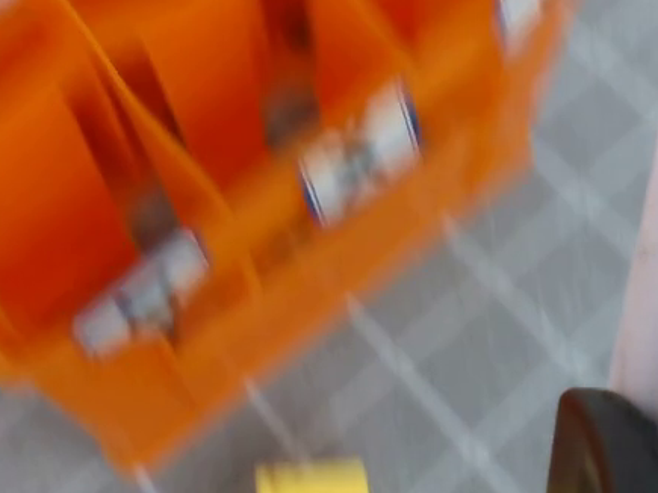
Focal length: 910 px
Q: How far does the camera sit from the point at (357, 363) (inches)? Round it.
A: Close to 14 inches.
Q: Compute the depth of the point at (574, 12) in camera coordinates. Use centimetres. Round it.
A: It's about 42 centimetres away.
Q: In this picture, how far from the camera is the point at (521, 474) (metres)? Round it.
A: Roughly 0.33 metres from the viewpoint.
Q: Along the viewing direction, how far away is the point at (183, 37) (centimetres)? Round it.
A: It's 30 centimetres away.
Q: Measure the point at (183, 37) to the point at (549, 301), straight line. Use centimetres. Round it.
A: Best guess: 17 centimetres.
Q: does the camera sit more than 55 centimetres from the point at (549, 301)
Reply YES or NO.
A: NO
